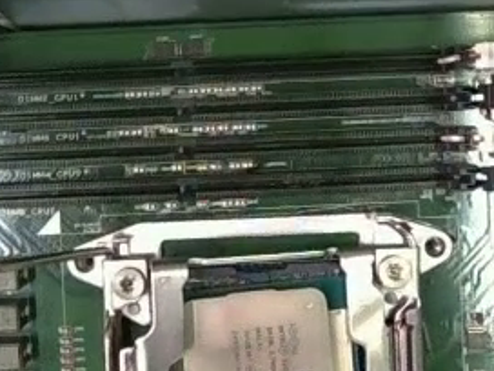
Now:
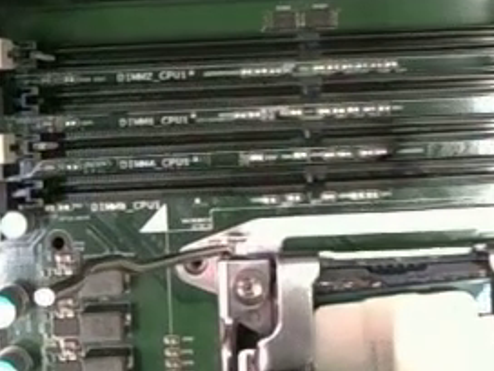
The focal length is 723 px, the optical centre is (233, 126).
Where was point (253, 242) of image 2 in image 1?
[135, 244]
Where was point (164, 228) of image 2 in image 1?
[58, 231]
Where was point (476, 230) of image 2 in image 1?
[331, 233]
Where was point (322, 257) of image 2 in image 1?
[192, 257]
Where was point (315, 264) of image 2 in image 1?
[185, 264]
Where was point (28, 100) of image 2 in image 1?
out of view
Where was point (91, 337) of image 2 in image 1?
out of view
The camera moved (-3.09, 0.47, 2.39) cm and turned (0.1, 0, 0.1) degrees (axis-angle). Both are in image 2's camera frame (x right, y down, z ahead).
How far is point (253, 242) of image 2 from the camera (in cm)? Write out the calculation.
In image 1: (135, 244)
Lens distortion: small
Without the rotation = (135, 244) rotated by (-0.1, 0, -0.1) degrees = (135, 245)
Disparity in x = 135 - 253 = -118 px
Pixels from centre = 135 - 233 = -98 px
Depth = (focal length * move right - pixels from centre * move ahead) / disparity = (723 * (-3.09) - (-98) * 2.39) / (-118) = (-2234.07 - (-234.22)) / (-118) = -1999.85 / (-118) = 16.9 cm
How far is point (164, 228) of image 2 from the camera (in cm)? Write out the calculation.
In image 1: (58, 231)
Lens distortion: small
Without the rotation = (58, 231) rotated by (-0.1, 0, -0.1) degrees = (58, 233)
Disparity in x = 58 - 164 = -106 px
Pixels from centre = 58 - 233 = -175 px
Depth = (focal length * move right - pixels from centre * move ahead) / disparity = (723 * (-3.09) - (-175) * 2.39) / (-106) = (-2234.07 - (-418.25)) / (-106) = -1815.82 / (-106) = 17.1 cm
